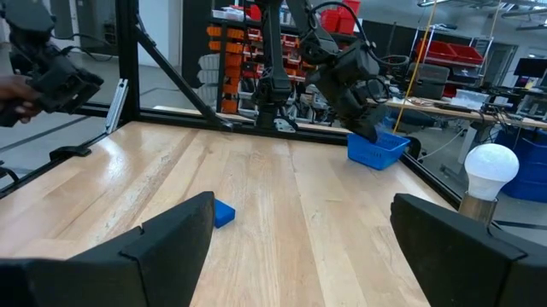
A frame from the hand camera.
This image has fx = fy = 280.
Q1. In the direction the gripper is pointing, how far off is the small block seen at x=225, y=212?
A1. The axial distance from the jaws to the small block seen at x=225, y=212 is 23.6 cm.

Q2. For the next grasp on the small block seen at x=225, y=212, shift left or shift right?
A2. From the hand's current position, the small block seen at x=225, y=212 is to the left.

